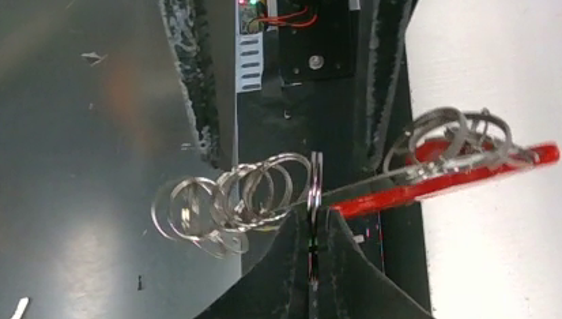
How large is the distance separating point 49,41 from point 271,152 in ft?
0.889

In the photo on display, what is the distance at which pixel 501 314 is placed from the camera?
19.01 inches

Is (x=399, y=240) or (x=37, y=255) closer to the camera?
(x=399, y=240)

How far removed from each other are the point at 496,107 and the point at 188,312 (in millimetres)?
334

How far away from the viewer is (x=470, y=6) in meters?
0.528

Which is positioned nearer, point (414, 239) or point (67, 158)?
point (414, 239)

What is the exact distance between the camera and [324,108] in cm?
54.3

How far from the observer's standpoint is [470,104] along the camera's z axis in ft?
1.690

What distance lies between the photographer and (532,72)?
506 millimetres

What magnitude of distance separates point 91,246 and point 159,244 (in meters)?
0.070

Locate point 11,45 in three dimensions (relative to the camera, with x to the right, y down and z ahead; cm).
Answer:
(-28.4, -12.0, 63.6)

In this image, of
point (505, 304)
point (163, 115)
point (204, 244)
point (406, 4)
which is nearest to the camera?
point (406, 4)

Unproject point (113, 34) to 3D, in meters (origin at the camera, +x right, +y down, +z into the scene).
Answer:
(-0.170, -0.127, 0.609)

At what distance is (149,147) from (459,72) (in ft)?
0.993

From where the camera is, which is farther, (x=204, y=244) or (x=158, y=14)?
(x=158, y=14)

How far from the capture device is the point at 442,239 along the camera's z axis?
503mm

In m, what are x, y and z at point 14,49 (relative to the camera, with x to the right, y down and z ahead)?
(-0.280, -0.116, 0.634)

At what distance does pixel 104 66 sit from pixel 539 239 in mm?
446

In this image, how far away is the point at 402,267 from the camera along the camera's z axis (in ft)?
1.666

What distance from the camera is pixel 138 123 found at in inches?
23.11

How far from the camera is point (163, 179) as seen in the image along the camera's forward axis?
1.875 ft

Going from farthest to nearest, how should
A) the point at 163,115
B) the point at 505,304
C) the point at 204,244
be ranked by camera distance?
the point at 163,115, the point at 204,244, the point at 505,304

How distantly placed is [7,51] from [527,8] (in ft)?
1.728
